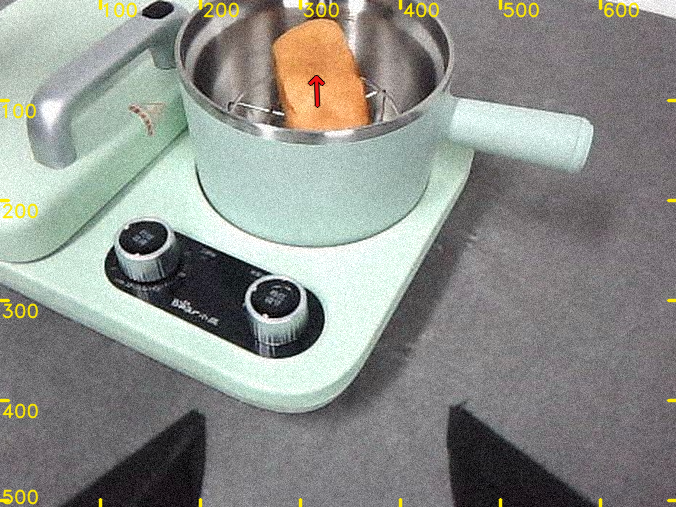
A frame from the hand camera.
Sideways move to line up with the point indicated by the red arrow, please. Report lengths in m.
0.005m to the left

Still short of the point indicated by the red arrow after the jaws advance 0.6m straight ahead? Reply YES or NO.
NO

